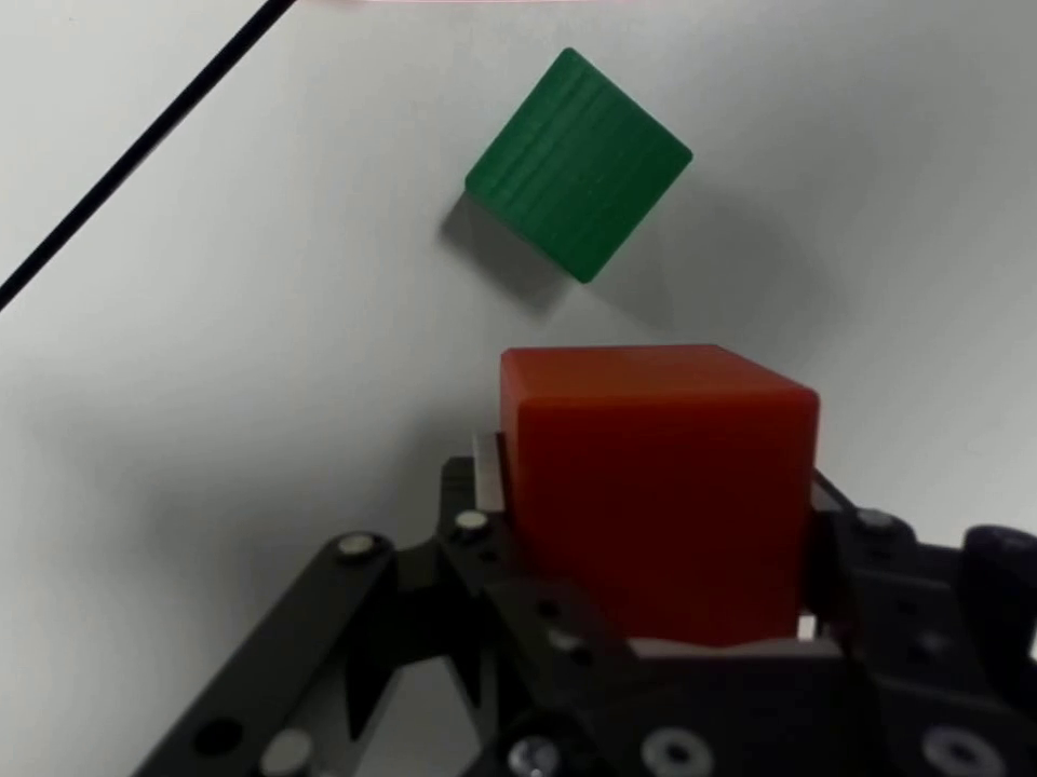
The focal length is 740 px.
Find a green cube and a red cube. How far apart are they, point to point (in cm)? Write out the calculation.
Green cube: at (580, 165), depth ≈ 21.8 cm
Red cube: at (657, 487), depth ≈ 13.0 cm
Offset in the image plane ≈ 8.3 cm
Depth offset = 21.8 - 13.0 = 8.8 cm
Total distance = √(offset in the image plane² + depth offset²) = √(8.3² + 8.8²) = 12.1 cm
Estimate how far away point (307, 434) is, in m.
0.287
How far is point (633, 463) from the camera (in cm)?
12.9
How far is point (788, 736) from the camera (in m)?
0.078
